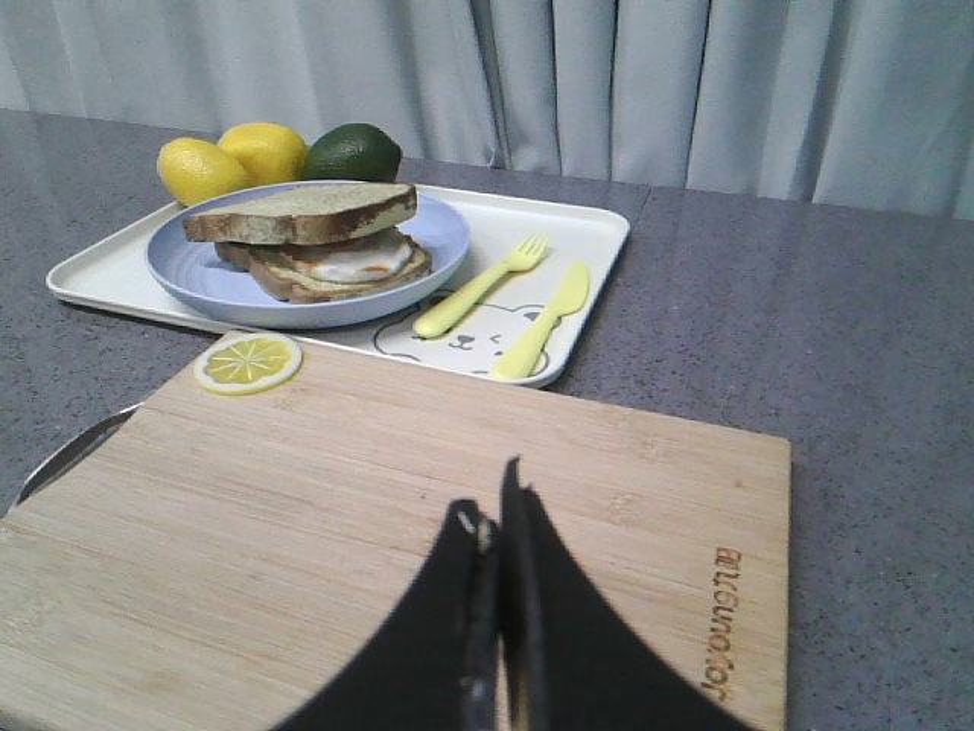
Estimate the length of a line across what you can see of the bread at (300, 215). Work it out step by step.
Real size: about 16.9 cm
Endpoints: (183, 223), (415, 208)
Apparent size = sqrt((415 - 183)^2 + (223 - 208)^2) = 232 px
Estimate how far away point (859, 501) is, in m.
0.360
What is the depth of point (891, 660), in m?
0.290
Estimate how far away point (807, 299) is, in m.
0.523
